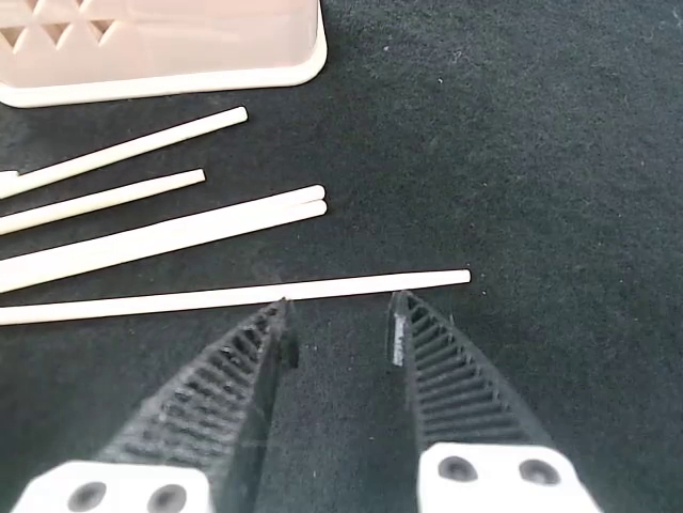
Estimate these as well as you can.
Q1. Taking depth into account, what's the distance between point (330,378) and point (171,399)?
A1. approx. 8.5 centimetres

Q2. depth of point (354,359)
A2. approx. 17.1 centimetres

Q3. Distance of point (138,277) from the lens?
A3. approx. 18.1 centimetres

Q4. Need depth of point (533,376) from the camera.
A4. approx. 17.1 centimetres

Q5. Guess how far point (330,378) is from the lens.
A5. approx. 16.9 centimetres

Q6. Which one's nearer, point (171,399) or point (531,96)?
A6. point (171,399)

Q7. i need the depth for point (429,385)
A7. approx. 10.8 centimetres

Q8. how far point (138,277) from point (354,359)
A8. approx. 8.6 centimetres

